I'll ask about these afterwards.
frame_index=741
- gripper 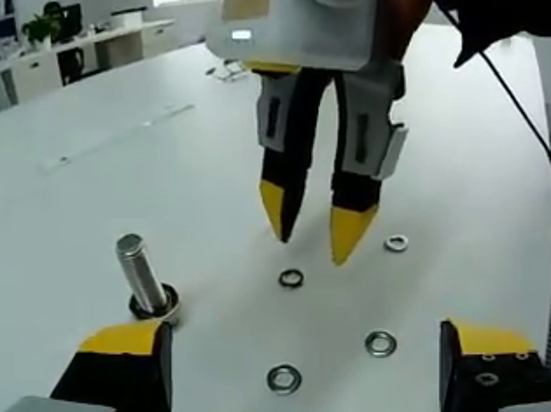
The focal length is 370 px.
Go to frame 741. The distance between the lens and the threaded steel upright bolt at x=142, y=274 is 209 mm.
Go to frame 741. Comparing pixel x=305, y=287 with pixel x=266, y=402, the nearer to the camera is pixel x=266, y=402.
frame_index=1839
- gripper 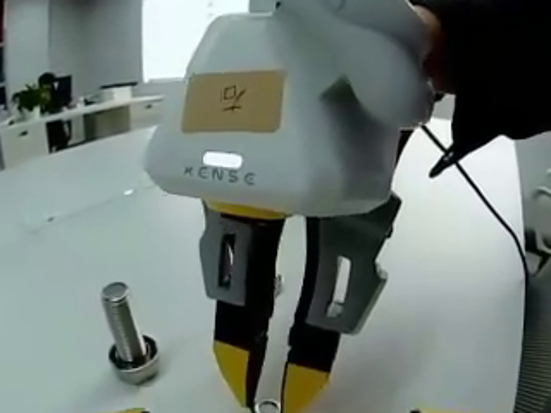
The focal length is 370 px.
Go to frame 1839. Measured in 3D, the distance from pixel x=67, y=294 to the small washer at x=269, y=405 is 226 mm.
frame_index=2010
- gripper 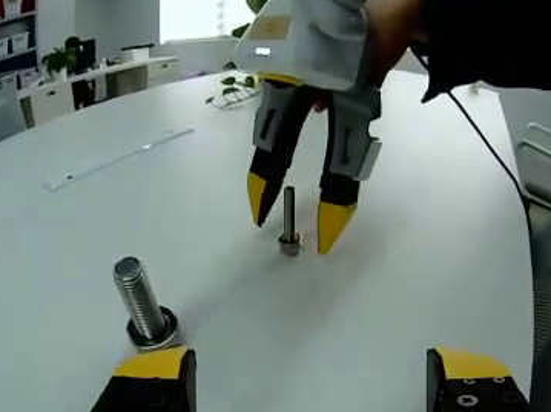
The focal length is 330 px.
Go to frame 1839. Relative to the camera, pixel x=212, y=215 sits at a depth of 163 mm.
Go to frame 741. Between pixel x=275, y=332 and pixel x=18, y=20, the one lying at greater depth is pixel x=18, y=20.
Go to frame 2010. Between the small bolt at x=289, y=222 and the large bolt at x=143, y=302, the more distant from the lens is the small bolt.
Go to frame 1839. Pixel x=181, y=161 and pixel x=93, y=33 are 5865 mm apart.
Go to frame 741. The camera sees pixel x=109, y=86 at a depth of 871 mm.
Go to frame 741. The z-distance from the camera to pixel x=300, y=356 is 210 mm.
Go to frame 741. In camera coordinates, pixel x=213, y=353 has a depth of 215 mm.
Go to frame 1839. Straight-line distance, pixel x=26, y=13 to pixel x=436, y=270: 5888 mm.
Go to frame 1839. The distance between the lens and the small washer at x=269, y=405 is 190 mm.
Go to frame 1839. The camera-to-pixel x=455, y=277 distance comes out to 337 mm.
